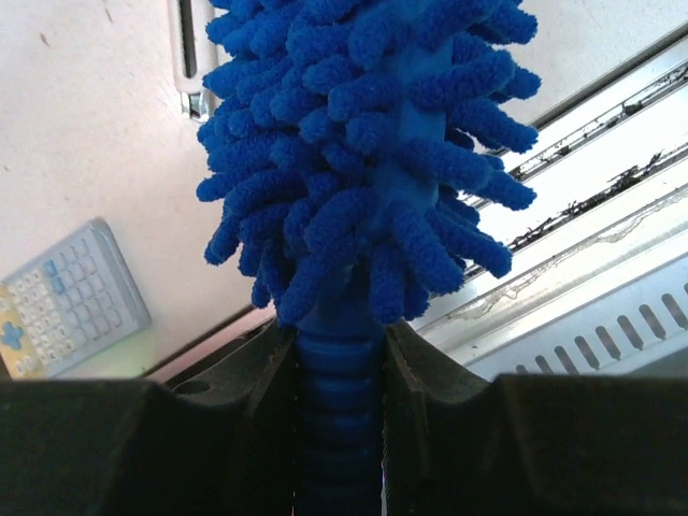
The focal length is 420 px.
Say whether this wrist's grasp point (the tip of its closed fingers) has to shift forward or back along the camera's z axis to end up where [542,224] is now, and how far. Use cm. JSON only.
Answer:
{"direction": "forward", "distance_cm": 6.9}

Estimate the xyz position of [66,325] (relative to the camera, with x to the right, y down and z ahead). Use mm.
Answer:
(-192, 47, 288)

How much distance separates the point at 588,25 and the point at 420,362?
0.21 metres

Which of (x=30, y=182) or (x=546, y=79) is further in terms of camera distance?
(x=30, y=182)

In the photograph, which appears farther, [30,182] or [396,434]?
[30,182]

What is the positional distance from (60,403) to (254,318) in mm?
237

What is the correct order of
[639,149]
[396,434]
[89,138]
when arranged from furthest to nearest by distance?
[89,138]
[639,149]
[396,434]

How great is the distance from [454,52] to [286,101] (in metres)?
0.04

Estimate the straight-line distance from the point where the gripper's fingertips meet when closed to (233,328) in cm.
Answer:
13.7

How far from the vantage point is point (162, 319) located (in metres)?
0.28

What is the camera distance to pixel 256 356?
95 mm

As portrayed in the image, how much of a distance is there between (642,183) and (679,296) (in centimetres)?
5.7

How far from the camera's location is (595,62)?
0.21m

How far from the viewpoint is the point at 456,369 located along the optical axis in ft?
0.28

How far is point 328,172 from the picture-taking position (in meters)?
0.10

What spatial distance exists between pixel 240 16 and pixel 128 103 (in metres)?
0.20

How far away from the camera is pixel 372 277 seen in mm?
99

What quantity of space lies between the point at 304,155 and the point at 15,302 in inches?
11.90

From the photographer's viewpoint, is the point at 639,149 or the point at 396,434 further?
the point at 639,149

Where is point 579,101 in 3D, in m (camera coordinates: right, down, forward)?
(0.118, -0.078, 0.209)

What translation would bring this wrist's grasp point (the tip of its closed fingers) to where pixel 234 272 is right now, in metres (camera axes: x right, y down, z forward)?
(-0.067, -0.008, 0.118)

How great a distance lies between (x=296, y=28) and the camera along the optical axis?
0.332 feet

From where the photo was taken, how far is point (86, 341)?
0.28m

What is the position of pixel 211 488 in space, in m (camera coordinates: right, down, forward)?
(-0.017, 0.030, 0.054)

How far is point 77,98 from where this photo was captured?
28.9cm

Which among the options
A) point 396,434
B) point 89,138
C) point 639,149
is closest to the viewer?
point 396,434

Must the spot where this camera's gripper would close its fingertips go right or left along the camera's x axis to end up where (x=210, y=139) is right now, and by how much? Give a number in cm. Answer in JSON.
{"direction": "left", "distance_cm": 3.5}
